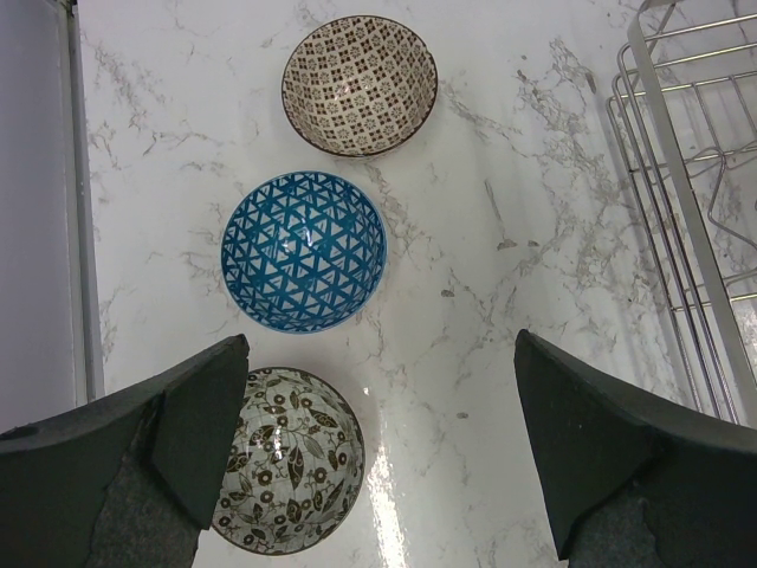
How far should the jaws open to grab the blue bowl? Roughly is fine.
Best guess: 12 centimetres.
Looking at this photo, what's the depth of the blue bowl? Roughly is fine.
Roughly 37 centimetres from the viewpoint.
